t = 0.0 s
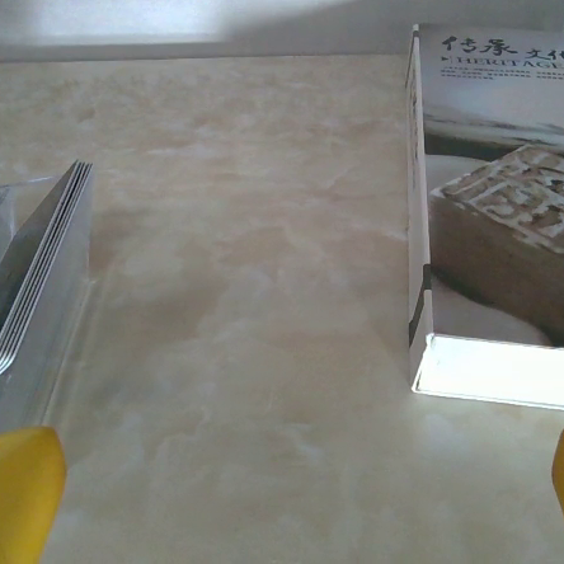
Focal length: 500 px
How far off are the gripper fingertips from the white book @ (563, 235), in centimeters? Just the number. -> 15.7
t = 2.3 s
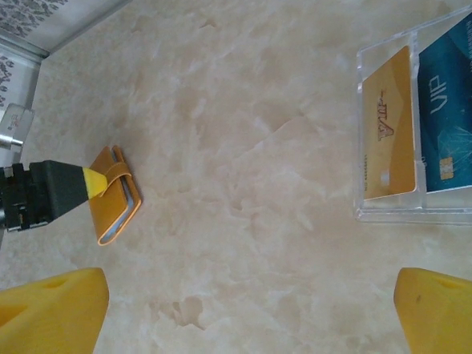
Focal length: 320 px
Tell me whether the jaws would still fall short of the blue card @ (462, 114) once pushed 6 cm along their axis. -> yes
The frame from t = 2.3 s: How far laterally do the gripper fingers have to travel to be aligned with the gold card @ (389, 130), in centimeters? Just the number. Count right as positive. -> 8.3
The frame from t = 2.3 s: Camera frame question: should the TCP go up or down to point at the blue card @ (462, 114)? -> up
